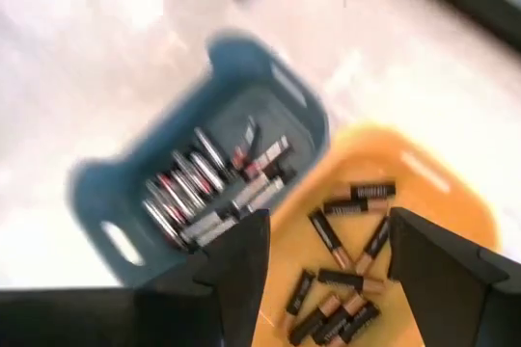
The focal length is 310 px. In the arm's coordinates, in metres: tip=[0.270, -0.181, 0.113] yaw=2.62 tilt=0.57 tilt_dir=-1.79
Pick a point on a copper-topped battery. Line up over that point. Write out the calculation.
Copper-topped battery: pixel (317, 218)
Going straight down, the gripper lands at: (346, 228)
Offset right in the image ~ -0.019 m
Offset up in the image ~ 0.007 m
Image right, in the arm's axes = (cos(yaw), sin(yaw)) = (cos(2.62), sin(2.62)) = (-0.867, 0.498)
Image up, in the arm's axes = (-sin(yaw), cos(yaw)) = (-0.498, -0.867)
Move = offset right * image right + offset up * image up = -0.019 * (-0.867, 0.498) + 0.007 * (-0.498, -0.867) = (0.013, -0.016) m
Target = tip + move = (0.270, -0.181) + (0.013, -0.016) = (0.283, -0.197) m
Distance to move = sqrt(0.013**2 + (-0.016)**2) = 0.021 m
Lined up to begin with (within 0.02 m)? 0.021 >= 0.02, so no
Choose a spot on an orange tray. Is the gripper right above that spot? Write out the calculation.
Orange tray: pixel (371, 154)
Going straight down, the gripper lands at: (346, 228)
Offset right in the image ~ 0.018 m
Offset up in the image ~ 0.046 m
Image right, in the arm's axes = (cos(yaw), sin(yaw)) = (cos(2.62), sin(2.62)) = (-0.867, 0.498)
Image up, in the arm's axes = (-sin(yaw), cos(yaw)) = (-0.498, -0.867)
Move = offset right * image right + offset up * image up = 0.018 * (-0.867, 0.498) + 0.046 * (-0.498, -0.867) = (-0.039, -0.031) m
Target = tip + move = (0.270, -0.181) + (-0.039, -0.031) = (0.231, -0.212) m
Distance to move = sqrt((-0.039)**2 + (-0.031)**2) = 0.050 m
Lined up (within 0.02 m)? 0.050 >= 0.02, so no
